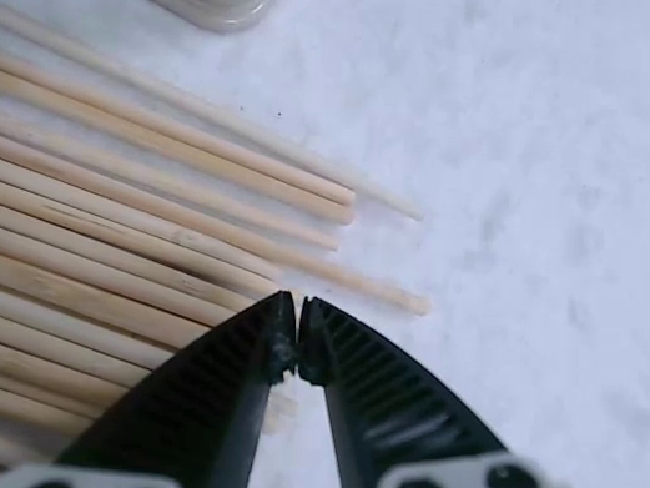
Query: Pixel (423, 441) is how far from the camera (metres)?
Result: 0.085 m
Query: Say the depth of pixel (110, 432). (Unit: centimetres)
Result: 8.7 cm
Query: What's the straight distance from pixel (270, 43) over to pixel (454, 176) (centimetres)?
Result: 7.8 cm
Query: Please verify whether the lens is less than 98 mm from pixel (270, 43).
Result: no
